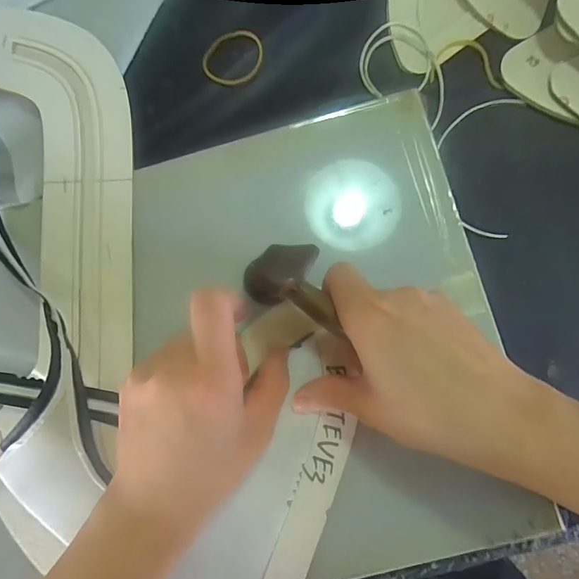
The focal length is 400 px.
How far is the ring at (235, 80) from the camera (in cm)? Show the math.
Opposite edges: (202, 60), (262, 59)
Real size: about 4.4 cm
Size in pixels = sqrt((262 - 202)^2 + (60 - 59)^2) = 60 px
Distance = focal length * real size / size in pixels = 400 * 4.4 / 60 = 29.3 cm
